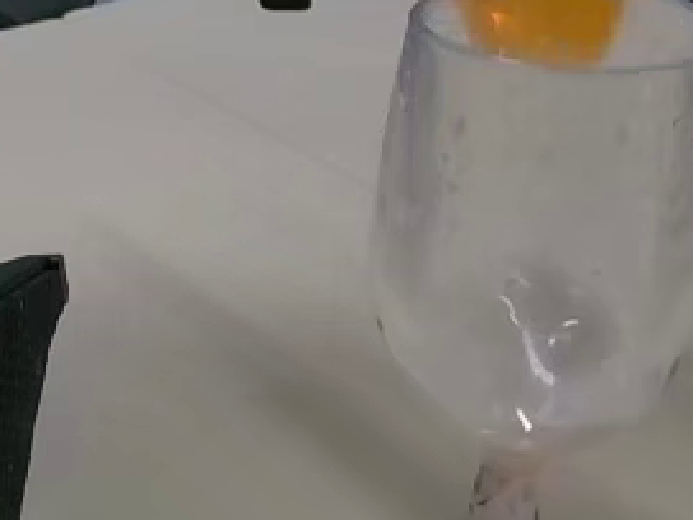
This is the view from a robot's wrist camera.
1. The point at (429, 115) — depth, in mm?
The camera sees the point at (429, 115) at a depth of 190 millimeters.
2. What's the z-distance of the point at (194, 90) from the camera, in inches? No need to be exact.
The point at (194, 90) appears at a camera distance of 23 inches.
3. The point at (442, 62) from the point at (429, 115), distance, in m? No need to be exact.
The Euclidean distance from the point at (442, 62) to the point at (429, 115) measures 0.01 meters.
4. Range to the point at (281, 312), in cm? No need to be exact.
The depth of the point at (281, 312) is 40 centimeters.
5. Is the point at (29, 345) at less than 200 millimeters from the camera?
yep
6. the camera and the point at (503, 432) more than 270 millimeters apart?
nope
